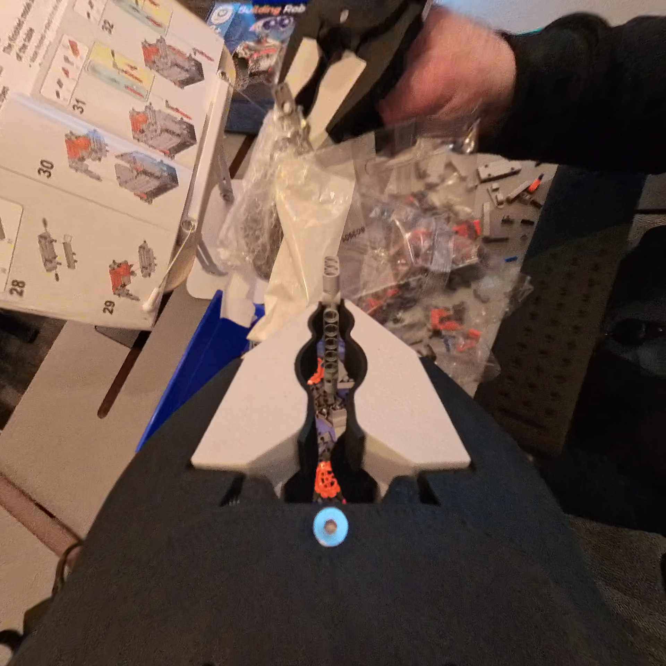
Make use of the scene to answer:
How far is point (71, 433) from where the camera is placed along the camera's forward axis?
0.456 meters

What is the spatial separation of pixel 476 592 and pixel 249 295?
26.3 cm

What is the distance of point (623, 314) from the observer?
347mm

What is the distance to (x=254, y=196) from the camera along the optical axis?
0.193 meters

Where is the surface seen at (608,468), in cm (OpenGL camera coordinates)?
(38.9, -19.1, -39.4)

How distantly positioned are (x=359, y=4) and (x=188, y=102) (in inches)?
9.08

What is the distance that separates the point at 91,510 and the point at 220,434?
1.779 feet

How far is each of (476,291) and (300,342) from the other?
0.354 m

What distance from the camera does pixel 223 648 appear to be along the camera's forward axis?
1.47 inches

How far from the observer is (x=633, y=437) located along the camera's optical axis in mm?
341

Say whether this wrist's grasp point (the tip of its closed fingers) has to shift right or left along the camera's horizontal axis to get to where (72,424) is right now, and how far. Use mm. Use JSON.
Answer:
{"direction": "left", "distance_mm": 429}

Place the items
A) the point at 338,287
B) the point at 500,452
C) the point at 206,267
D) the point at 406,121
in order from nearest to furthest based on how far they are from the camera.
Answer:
the point at 500,452, the point at 338,287, the point at 406,121, the point at 206,267

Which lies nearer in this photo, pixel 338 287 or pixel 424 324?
pixel 338 287

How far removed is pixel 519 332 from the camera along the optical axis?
0.348 m

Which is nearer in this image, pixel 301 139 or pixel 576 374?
pixel 301 139

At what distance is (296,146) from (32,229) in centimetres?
22.0

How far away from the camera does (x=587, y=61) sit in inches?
8.45

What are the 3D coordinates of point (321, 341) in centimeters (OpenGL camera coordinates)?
(-0.6, -0.5, -14.4)

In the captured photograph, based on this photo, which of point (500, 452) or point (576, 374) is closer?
point (500, 452)

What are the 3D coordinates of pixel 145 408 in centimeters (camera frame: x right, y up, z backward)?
(-29.7, -11.9, -44.2)

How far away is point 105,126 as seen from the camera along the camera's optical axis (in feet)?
0.844

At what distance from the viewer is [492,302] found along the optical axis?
380 mm

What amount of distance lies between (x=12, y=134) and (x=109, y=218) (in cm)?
7.4

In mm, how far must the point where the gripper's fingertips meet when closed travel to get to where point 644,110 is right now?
331

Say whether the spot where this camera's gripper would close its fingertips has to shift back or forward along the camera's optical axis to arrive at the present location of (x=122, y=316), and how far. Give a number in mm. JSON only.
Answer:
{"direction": "forward", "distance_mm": 114}

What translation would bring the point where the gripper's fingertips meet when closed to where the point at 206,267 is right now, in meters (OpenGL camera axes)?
(-0.193, 0.085, -0.276)

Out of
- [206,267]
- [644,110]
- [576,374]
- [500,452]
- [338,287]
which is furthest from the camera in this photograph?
[206,267]
